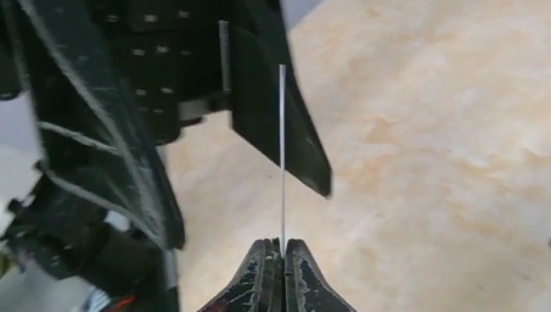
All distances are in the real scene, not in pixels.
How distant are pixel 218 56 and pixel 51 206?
0.304 meters

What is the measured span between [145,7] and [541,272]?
24.0cm

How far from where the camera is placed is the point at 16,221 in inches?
18.00

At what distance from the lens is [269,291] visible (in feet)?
0.334

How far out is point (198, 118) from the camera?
25.8 cm

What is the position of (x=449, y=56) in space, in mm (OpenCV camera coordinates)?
(152, -86, 456)

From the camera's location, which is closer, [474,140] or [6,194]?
[474,140]

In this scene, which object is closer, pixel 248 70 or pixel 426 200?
pixel 248 70

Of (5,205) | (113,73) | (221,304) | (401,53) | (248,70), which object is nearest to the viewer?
(221,304)

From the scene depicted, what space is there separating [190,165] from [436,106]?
34.8 cm

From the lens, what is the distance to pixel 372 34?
0.570m

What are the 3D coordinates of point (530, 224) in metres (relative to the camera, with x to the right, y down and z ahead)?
(0.150, 0.040, 0.300)

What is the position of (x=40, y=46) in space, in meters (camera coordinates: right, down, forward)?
(-0.084, -0.039, 0.194)

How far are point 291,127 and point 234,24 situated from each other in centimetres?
5.2

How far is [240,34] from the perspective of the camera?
0.713ft

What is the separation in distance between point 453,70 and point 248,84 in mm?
274

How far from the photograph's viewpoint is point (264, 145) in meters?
0.225

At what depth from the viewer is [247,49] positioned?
21.5 centimetres

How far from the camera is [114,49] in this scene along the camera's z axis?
0.702 ft

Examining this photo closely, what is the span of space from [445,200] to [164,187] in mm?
242

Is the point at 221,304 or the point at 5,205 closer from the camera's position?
the point at 221,304

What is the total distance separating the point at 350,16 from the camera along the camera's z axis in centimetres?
63.5

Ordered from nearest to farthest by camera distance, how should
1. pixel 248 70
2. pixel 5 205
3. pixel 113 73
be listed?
1. pixel 113 73
2. pixel 248 70
3. pixel 5 205
